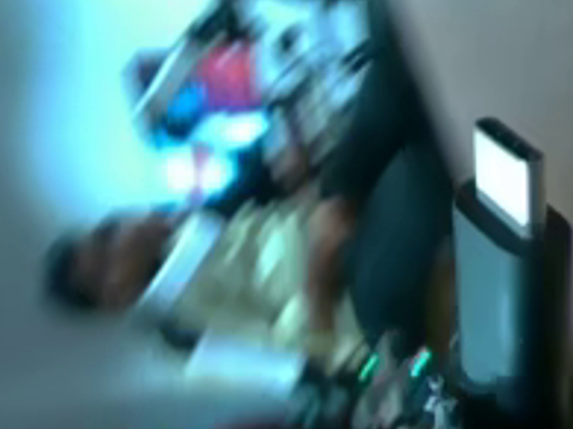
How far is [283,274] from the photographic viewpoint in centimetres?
229.9

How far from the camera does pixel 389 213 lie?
6.756 ft

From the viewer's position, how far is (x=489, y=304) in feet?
0.274

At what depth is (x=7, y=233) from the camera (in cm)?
413.1

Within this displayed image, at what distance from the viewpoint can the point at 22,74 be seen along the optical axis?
378.2 centimetres

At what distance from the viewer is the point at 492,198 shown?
0.272 ft

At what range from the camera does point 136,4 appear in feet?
11.841

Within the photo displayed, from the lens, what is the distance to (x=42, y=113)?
3861 millimetres

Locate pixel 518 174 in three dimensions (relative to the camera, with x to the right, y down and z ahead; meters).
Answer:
(0.019, -0.003, 0.079)

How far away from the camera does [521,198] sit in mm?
79
